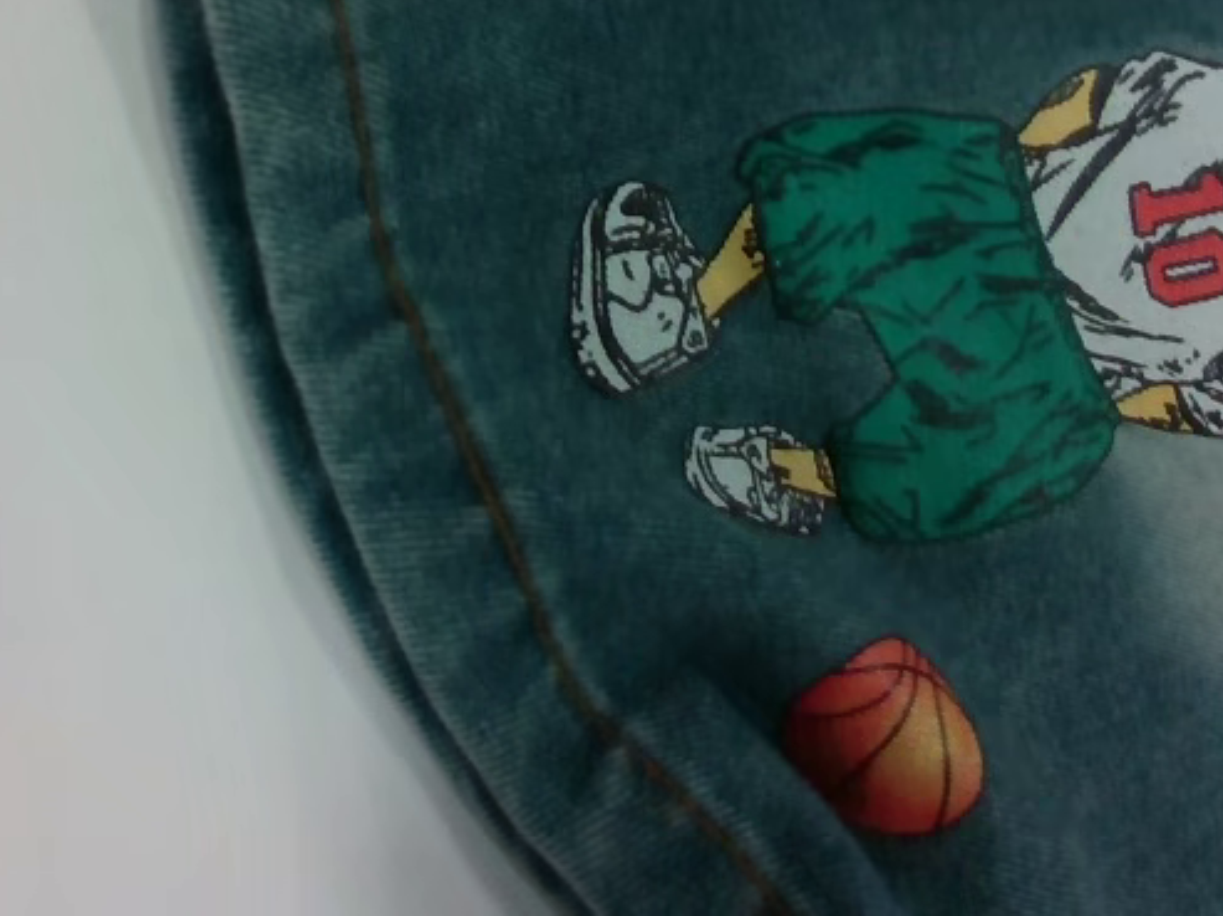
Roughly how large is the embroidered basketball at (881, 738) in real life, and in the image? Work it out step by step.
Real size ≈ 2.4 cm
Endpoints: (834, 673), (945, 828)
Apparent size = sqrt((945 - 834)^2 + (828 - 673)^2) = 191 px
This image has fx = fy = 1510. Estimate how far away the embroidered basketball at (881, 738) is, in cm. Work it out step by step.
Depth = focal length * real size / apparent size = 1510 * 2.4 / 191 = 19.0 cm
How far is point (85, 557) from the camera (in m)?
0.157
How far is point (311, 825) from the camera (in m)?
0.165
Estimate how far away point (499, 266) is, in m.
0.181
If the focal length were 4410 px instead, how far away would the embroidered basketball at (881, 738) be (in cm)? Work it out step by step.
Depth = focal length * real size / apparent size = 4410 * 2.4 / 191 = 55.4 cm
